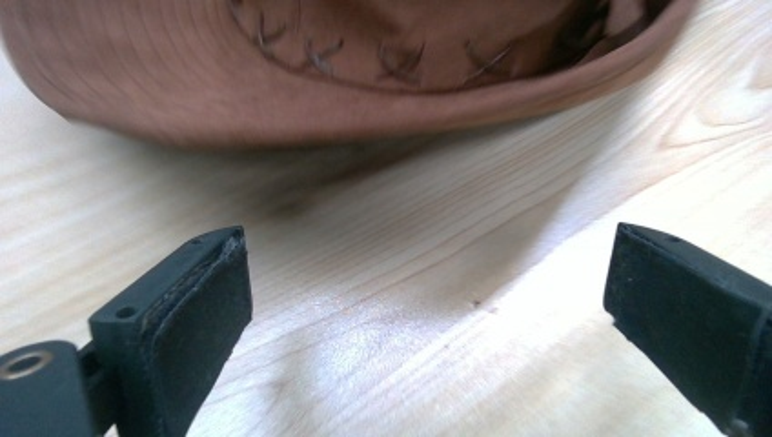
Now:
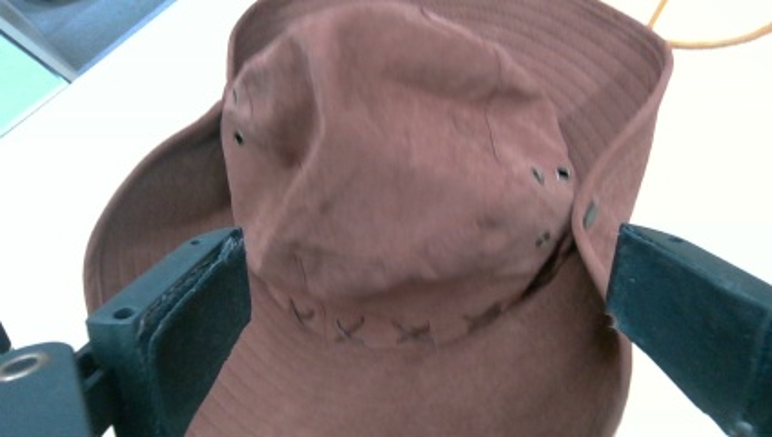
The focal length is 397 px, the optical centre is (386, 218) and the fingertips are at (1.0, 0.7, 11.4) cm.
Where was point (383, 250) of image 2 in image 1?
out of view
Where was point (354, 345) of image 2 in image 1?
[320, 73]
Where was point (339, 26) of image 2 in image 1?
out of view
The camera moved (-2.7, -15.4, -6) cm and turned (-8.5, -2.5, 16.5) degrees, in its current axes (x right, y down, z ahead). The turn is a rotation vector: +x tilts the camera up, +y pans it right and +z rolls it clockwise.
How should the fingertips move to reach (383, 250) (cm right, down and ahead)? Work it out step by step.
Match in image 1: out of view, so can't triangulate
Depth ≈ 16.4 cm
Right of the camera = (x - centre x) * depth / focal length = (383 - 386) * 16.4 / 397 = -0.1 cm
Down from the camera = (y - centre y) * depth / focal length = (250 - 218) * 16.4 / 397 = 1.3 cm
Offset = (right, down, depth) - fingertips = (-0.1, 1.3, 16.4) - (1.0, 0.7, 11.4) = (-1.1, 0.6, 5.0) cm
Is that point where the fingertips would close? no
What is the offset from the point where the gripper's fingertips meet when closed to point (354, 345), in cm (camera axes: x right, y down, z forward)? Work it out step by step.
Match in image 1: (320, 73)
Lens distortion: small
With the camera's turn undone = (320, 73) rotated by (8.5, 2.5, -16.5) degrees = (285, 29)
Disparity in y = 29 - 345 = -316 px
Pixels from centre = 29 - 218 = -189 px
Depth = (focal length * move down - pixels from centre * move ahead) / disparity = (397 * (-15.4) - (-189) * (-6)) / (-316) = (-6113.8 - 1134) / (-316) = -7247.8 / (-316) = 22.9 cm
Right of the camera = (x - centre x) * depth / focal length = (354 - 386) * 22.9 / 397 = -1.8 cm
Down from the camera = (y - centre y) * depth / focal length = (345 - 218) * 22.9 / 397 = 7.3 cm
Offset = (right, down, depth) - fingertips = (-1.8, 7.3, 22.9) - (1.0, 0.7, 11.4) = (-2.8, 6.6, 11.5) cm
Is that point where the fingertips would close? no
